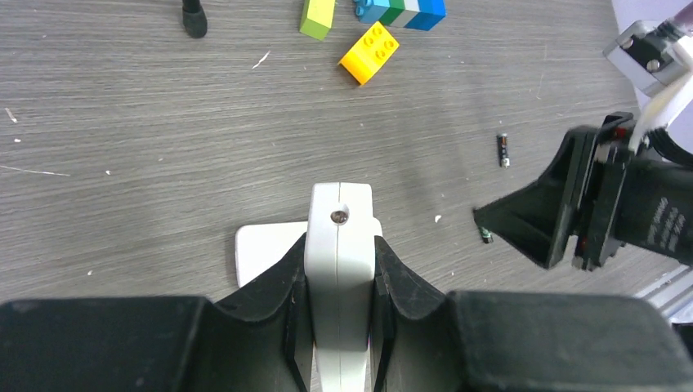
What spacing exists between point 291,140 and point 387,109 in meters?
0.117

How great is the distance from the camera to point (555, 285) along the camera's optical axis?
1.508 ft

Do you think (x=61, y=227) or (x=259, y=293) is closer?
(x=259, y=293)

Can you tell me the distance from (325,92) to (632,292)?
0.556m

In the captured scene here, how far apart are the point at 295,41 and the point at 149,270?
0.243m

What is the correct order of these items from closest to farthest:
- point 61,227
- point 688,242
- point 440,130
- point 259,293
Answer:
point 259,293 < point 688,242 < point 61,227 < point 440,130

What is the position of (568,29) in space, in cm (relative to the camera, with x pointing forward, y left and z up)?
(56.1, -35.7, 26.9)

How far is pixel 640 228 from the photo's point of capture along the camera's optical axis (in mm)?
213

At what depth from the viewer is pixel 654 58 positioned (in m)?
0.192

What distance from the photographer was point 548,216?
255 mm

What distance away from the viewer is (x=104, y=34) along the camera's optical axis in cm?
27.1

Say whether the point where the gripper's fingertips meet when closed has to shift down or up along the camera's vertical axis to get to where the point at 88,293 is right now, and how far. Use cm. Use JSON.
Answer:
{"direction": "down", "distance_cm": 4.9}

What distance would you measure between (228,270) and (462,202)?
266 mm

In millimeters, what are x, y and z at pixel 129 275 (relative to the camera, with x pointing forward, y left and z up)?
(256, 159, -58)

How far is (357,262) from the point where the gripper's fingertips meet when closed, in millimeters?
51

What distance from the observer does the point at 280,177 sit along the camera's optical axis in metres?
0.317

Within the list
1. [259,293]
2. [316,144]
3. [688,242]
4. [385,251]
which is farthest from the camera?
[316,144]

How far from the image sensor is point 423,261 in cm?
37.3

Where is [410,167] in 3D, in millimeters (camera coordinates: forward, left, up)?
(383, -70, 32)

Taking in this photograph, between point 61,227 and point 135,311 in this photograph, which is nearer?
point 135,311

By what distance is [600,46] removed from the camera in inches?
23.55

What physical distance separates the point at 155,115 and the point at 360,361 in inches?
9.95

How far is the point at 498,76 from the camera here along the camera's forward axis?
0.469m

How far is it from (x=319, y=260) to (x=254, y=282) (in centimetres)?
1.8

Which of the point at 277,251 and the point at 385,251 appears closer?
the point at 385,251

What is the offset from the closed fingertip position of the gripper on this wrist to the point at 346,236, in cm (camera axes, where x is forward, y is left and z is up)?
(-4.8, -0.3, 0.7)

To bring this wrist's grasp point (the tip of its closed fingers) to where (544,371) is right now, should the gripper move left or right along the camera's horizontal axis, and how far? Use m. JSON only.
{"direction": "right", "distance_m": 0.020}
